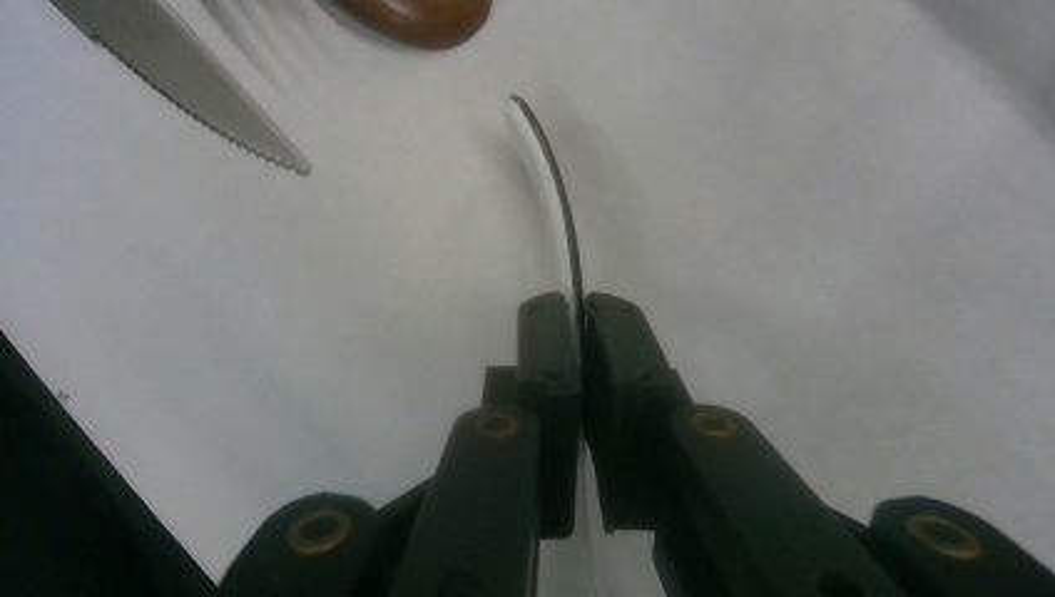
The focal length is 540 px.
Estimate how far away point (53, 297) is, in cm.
14.6
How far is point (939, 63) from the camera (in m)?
0.122
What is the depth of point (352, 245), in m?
0.137
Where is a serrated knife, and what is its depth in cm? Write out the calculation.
Pixel: (133, 26)
Opposite edges: (171, 98), (208, 51)
Apparent size = sqrt((208 - 171)^2 + (98 - 51)^2) = 60 px
True size: about 1.6 cm
Distance from the camera = focal length * true size / apparent size = 540 * 1.6 / 60 = 14.4 cm
